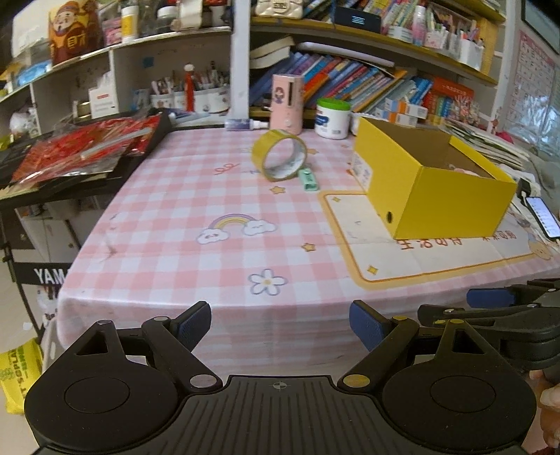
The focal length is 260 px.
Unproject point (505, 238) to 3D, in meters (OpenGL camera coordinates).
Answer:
(0.453, 0.006, -0.383)

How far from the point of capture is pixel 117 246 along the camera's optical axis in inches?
12.25

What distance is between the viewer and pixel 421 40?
1.871ft

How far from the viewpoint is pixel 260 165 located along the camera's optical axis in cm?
42.7

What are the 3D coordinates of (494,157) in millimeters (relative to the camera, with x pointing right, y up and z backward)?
(673, 265, -589)

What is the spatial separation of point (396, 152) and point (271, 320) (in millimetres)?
277

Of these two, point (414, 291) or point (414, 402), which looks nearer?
point (414, 402)

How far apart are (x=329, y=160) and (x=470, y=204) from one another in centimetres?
31.5

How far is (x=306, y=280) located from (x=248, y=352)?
0.367ft

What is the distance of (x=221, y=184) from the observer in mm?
445

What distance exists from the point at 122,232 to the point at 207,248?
143 millimetres

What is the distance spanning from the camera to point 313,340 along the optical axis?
290mm

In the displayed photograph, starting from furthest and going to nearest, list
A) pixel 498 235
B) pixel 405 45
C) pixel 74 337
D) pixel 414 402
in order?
pixel 405 45
pixel 498 235
pixel 74 337
pixel 414 402

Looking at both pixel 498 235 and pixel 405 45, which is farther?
pixel 405 45

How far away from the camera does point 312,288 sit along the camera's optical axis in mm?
284

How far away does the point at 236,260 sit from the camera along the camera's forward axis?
309mm

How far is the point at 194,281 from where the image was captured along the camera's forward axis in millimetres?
280

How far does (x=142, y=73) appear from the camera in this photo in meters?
0.750

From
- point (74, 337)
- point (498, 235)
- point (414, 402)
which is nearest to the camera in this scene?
point (414, 402)

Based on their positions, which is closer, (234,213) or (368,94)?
(234,213)

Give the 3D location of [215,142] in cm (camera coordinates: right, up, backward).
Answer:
(-16.5, 24.8, -60.7)

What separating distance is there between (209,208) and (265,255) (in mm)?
132

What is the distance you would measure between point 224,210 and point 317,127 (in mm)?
426
